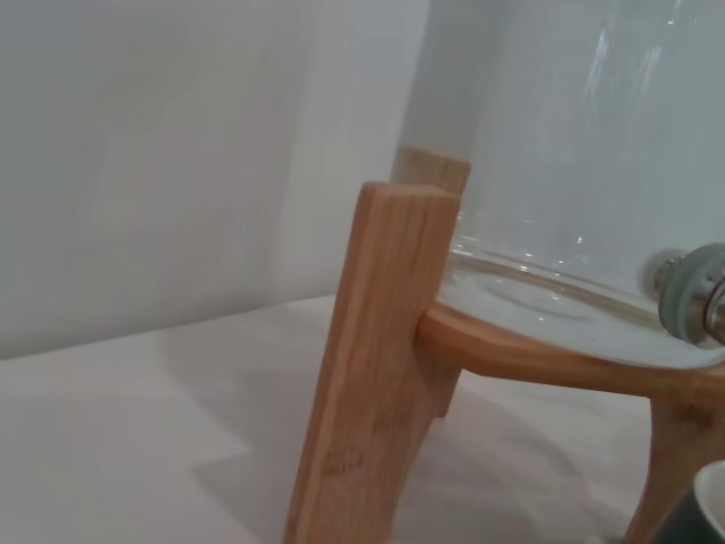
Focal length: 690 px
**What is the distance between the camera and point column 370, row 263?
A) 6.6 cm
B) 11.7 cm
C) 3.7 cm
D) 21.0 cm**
D

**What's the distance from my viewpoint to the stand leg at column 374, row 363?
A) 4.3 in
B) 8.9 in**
B

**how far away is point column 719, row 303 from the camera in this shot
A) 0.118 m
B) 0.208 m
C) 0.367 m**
B

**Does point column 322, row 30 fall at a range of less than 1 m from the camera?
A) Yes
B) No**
A

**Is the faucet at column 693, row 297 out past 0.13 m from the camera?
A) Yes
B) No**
A

